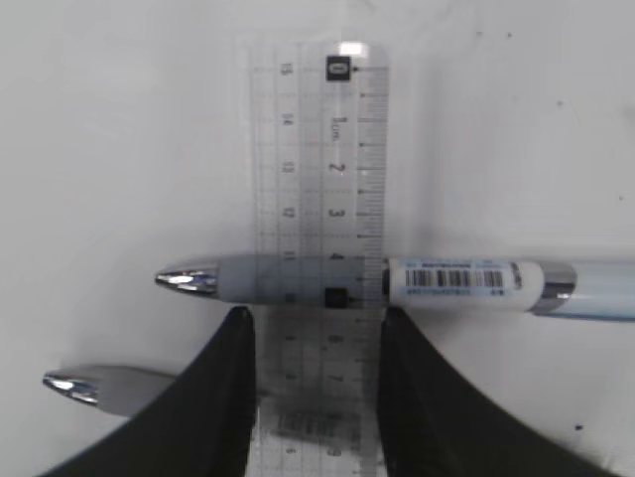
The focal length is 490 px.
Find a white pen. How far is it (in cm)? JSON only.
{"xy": [554, 288], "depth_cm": 10.9}
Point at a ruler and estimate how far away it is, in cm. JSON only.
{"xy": [318, 94], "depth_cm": 11.1}
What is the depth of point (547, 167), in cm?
11.1
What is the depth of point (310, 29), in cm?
10.7
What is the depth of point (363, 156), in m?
0.11
